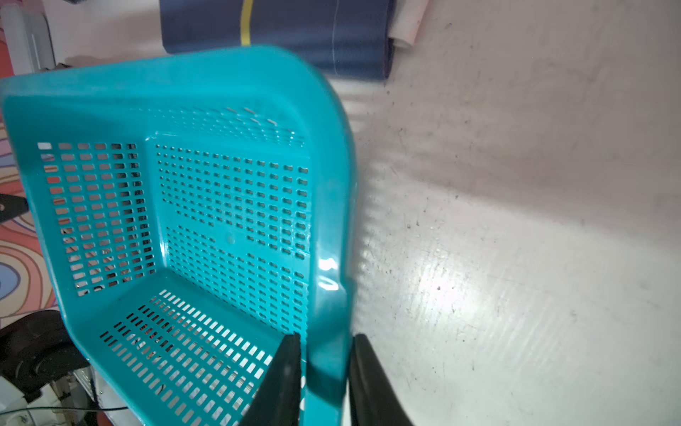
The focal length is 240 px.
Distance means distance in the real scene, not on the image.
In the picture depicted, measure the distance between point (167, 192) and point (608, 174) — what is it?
0.362 m

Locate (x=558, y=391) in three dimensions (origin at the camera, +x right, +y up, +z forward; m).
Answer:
(0.140, -0.103, 0.147)

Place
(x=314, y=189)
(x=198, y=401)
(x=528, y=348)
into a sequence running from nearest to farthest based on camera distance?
(x=314, y=189)
(x=528, y=348)
(x=198, y=401)

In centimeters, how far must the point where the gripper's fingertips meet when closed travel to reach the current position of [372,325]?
11.9

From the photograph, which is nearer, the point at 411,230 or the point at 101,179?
the point at 411,230

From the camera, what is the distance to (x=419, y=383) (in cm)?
19.3

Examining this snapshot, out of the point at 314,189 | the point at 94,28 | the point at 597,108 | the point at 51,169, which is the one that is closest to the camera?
the point at 314,189

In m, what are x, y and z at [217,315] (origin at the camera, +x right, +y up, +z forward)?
(-0.127, -0.105, 0.263)

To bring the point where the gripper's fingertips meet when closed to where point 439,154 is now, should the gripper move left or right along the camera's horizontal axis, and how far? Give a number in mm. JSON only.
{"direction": "right", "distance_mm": 68}

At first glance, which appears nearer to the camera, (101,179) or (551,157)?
(551,157)

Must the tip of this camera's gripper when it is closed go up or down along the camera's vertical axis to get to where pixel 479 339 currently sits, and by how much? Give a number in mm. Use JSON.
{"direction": "down", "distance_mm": 30}

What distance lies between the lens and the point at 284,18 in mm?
167

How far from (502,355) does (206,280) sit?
0.291 m

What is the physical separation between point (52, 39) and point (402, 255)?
1.971 feet

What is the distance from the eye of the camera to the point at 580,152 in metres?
0.122

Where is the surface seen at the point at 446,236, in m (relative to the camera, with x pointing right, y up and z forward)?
(0.076, -0.015, 0.160)

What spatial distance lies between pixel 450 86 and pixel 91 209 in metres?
0.352

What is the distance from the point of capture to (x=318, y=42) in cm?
16.0

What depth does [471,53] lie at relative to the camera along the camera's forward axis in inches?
5.34

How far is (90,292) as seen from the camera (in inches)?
10.28

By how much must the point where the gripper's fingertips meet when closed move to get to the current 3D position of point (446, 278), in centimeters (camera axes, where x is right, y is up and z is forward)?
(7.8, 0.8, 7.0)

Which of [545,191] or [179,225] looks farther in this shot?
[179,225]

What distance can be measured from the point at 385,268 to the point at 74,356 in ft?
1.585

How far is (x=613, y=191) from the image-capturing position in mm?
119

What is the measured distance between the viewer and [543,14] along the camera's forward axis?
0.119 m

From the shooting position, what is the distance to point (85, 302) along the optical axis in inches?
10.18

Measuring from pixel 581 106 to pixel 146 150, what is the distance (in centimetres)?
37.8
